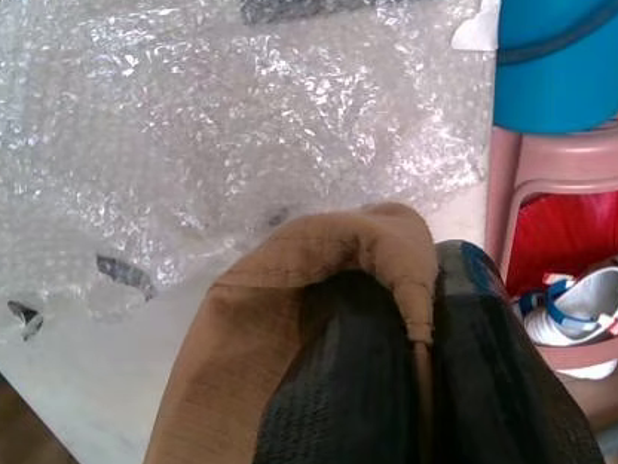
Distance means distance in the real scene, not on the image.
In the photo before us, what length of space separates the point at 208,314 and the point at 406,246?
0.040 meters

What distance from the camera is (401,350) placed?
0.213ft

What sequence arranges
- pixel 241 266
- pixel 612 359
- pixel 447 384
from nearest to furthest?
pixel 447 384
pixel 241 266
pixel 612 359

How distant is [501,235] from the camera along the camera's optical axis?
79.6 centimetres

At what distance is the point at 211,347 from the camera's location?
0.101 m

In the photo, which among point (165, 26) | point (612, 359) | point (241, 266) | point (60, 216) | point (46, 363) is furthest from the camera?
point (612, 359)

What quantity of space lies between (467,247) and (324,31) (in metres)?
0.329

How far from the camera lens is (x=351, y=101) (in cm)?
40.9

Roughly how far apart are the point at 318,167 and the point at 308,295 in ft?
1.158

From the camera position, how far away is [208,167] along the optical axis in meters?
0.431

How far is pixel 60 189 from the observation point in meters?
0.440

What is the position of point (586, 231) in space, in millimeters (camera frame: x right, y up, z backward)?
(420, 2, -892)

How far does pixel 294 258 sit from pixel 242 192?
360 millimetres

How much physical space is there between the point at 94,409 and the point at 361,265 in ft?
2.231

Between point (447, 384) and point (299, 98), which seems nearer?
point (447, 384)

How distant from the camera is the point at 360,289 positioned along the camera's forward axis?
2.93 inches

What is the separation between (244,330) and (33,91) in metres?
0.362

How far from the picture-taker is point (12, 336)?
0.527 meters

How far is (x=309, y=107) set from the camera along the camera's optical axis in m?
0.411

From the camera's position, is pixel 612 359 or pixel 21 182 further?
pixel 612 359

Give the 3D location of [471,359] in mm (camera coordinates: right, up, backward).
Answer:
(17, -13, -62)

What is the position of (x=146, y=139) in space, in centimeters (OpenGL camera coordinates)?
(-11.1, 6.3, -41.9)

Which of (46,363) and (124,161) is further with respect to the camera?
(46,363)
